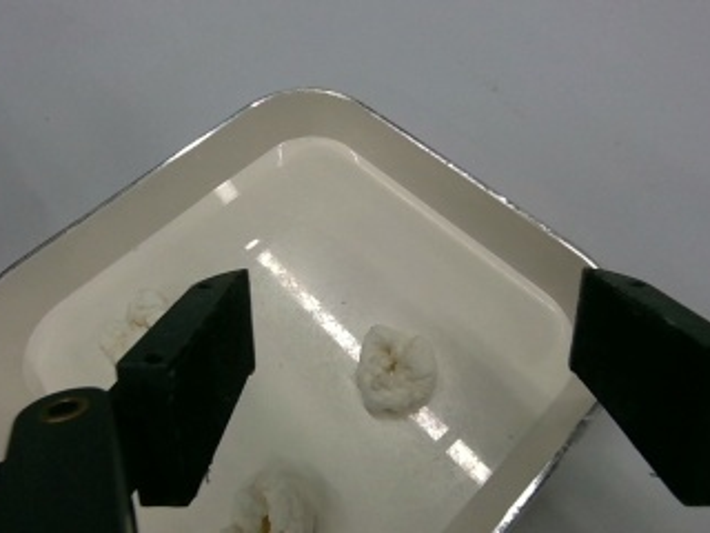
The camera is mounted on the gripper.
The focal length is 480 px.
Question: Check: the surface at 271,294 nearer than 8.3 cm to camera?
1. Yes
2. No
Answer: 2

Question: How long would a straight line from the surface at 322,214 to the surface at 171,371 be?
1. 19 cm
2. 7 cm
3. 11 cm
4. 31 cm
Answer: 3

Question: Tell me the distance between the surface at 271,294 and the surface at 174,92.
1. 23 cm
2. 3 cm
3. 12 cm
4. 6 cm
Answer: 3

Question: please estimate depth for the surface at 43,85
1. 23 cm
2. 62 cm
3. 103 cm
4. 38 cm
Answer: 1

Question: I'd like to know the distance between the surface at 320,145 and the surface at 203,156.
1. 2 cm
2. 4 cm
Answer: 2

Question: Compute the depth of the surface at 174,92 in camera coordinates.
1. 43 cm
2. 22 cm
3. 174 cm
4. 87 cm
Answer: 2

Question: Which is more close to camera, the surface at 320,145 or the surface at 171,371?
1. the surface at 320,145
2. the surface at 171,371
Answer: 2

Question: Where along the depth axis is the surface at 322,214, counting from the camera?
1. 17 cm
2. 8 cm
3. 37 cm
Answer: 1

